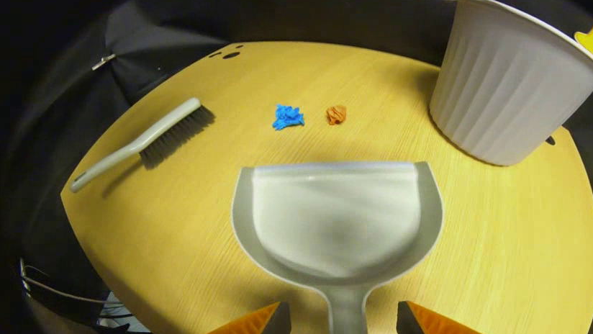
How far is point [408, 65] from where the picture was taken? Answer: 0.452 metres.
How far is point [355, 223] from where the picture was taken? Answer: 0.209 metres.
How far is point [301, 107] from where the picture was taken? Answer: 0.358 metres.
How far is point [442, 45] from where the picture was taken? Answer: 0.387 metres.
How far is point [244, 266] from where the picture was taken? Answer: 0.201 metres.
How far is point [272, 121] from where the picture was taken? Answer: 0.344 metres.
